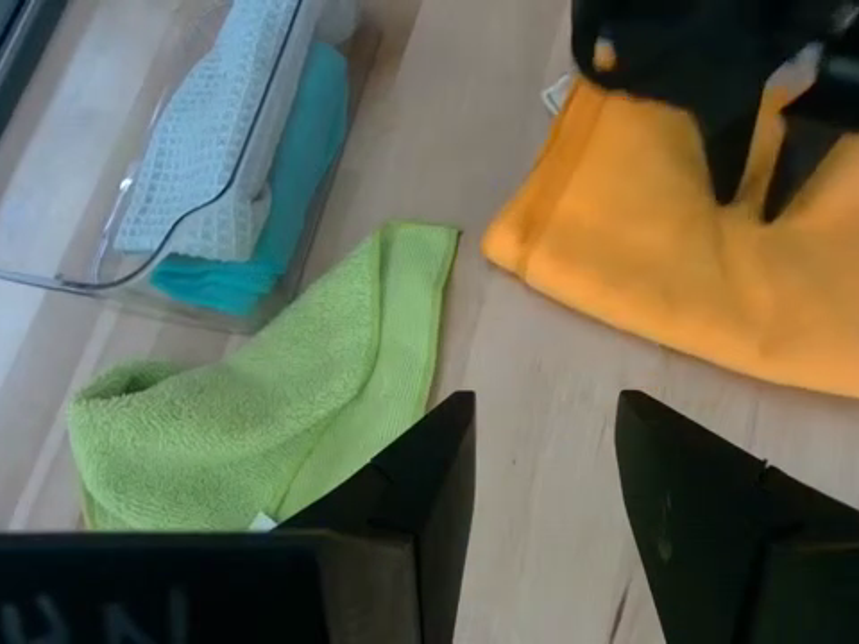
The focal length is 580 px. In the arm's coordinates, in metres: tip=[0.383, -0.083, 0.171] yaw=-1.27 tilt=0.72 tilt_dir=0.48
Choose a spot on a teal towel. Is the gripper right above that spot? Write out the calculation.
Teal towel: at (299, 161)
Spot straight below the gripper: (572, 498)
Offset right in the image ~ -0.136 m
Offset up in the image ~ 0.173 m
Image right, in the arm's axes = (cos(yaw), sin(yaw)) = (cos(-1.27), sin(-1.27)) = (0.296, -0.955)
Image up, in the arm's axes = (-sin(yaw), cos(yaw)) = (0.955, 0.296)
Move = offset right * image right + offset up * image up = -0.136 * (0.296, -0.955) + 0.173 * (0.955, 0.296) = (0.125, 0.181) m
Goal = tip + move = (0.383, -0.083) + (0.125, 0.181) = (0.508, 0.098) m
Length of the move = sqrt(0.125**2 + 0.181**2) = 0.220 m
Lined up (within 0.02 m)? 0.220 >= 0.02, so no
